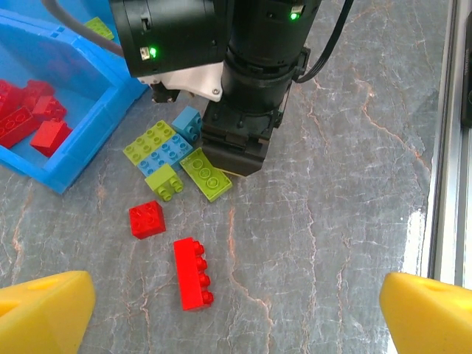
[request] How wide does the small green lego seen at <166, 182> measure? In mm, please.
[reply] 30
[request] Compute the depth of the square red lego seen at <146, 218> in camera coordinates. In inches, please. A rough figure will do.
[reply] 12
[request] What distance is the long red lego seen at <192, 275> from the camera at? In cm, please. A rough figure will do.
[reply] 27
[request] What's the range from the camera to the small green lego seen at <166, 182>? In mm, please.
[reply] 316
